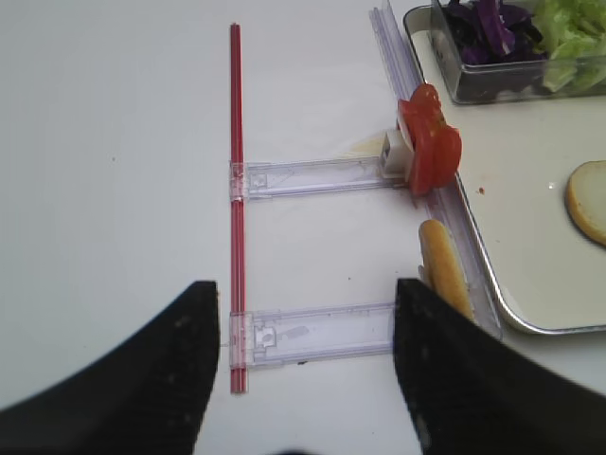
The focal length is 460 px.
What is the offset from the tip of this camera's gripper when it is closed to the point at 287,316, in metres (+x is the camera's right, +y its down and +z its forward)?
(-0.014, 0.054, 0.221)

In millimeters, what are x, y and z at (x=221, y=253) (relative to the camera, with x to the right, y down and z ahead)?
(-67, 39, 372)

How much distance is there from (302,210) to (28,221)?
9.04 inches

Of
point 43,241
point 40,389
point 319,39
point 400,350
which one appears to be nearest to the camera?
point 400,350

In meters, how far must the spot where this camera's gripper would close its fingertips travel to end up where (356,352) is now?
0.222

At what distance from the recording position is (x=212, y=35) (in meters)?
0.526

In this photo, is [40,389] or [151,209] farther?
[151,209]

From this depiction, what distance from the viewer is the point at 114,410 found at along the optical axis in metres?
0.062

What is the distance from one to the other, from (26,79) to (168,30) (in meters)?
0.156

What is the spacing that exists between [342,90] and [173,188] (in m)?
0.195

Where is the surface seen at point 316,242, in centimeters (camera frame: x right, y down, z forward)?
(1.0, 3.0, 37.6)

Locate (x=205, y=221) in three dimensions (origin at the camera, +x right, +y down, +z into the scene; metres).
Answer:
(-0.083, 0.013, 0.389)

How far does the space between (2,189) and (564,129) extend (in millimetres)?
512

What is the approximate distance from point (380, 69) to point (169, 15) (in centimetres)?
25.8

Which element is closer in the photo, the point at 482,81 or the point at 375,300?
the point at 375,300

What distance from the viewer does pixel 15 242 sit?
1.252 ft

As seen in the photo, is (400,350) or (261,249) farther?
(261,249)

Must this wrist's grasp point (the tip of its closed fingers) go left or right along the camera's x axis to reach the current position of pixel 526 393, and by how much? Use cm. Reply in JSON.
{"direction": "right", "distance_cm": 3.1}

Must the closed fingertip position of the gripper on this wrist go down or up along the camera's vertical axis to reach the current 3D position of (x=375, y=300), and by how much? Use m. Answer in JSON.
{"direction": "down", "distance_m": 0.043}

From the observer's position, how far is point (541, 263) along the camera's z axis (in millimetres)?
361

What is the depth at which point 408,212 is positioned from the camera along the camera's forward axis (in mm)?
390

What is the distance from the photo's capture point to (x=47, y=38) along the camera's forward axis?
527 millimetres

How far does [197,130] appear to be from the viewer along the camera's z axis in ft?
1.464

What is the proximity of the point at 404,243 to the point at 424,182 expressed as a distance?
5.1 cm

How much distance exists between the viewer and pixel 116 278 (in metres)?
0.362

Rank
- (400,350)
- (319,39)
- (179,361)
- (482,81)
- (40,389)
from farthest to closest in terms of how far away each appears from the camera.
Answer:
(319,39), (482,81), (40,389), (400,350), (179,361)

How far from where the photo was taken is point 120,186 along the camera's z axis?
1.348 ft
